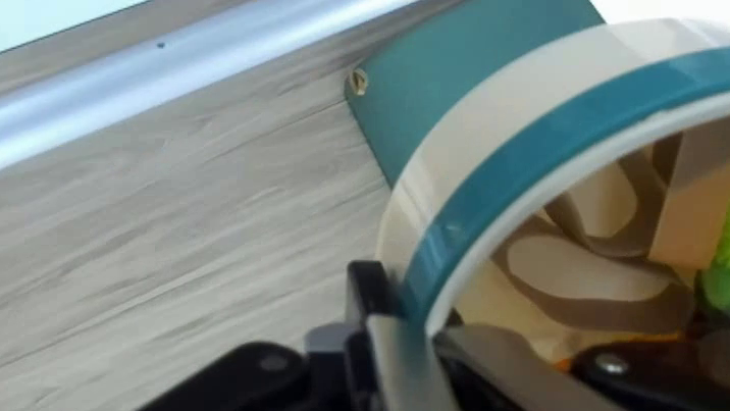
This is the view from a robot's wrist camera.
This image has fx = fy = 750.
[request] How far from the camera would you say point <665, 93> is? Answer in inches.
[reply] Close to 5.1 inches.
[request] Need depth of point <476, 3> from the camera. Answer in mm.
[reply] Around 1426 millimetres.
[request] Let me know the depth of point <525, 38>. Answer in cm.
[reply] About 140.7 centimetres from the camera.
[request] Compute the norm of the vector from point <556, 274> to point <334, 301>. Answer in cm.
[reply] About 129.5 centimetres, straight-line.
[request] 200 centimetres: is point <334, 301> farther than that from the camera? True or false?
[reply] false
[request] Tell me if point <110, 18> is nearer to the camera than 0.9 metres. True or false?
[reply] false
